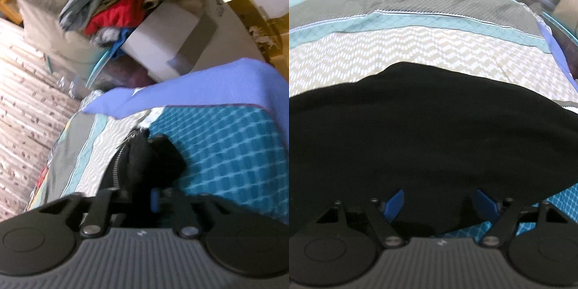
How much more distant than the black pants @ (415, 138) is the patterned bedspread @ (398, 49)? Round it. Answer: Relative to the camera, the patterned bedspread @ (398, 49) is deeper than the black pants @ (415, 138) by 4 inches.
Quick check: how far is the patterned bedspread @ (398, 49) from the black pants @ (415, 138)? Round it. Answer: The actual distance between the patterned bedspread @ (398, 49) and the black pants @ (415, 138) is close to 8 inches.
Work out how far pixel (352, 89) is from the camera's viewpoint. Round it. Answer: Pixel (352, 89) is at a depth of 8 inches.
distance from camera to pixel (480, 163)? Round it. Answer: Pixel (480, 163) appears at a camera distance of 7 inches.
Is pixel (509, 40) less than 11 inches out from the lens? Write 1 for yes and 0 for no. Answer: 0
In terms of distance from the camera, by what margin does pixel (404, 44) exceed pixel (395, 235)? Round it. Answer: The range offset of pixel (404, 44) beyond pixel (395, 235) is 9 inches.
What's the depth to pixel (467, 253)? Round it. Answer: Looking through the camera, pixel (467, 253) is about 2 inches away.
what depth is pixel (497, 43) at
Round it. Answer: From the look of it, pixel (497, 43) is 14 inches from the camera.
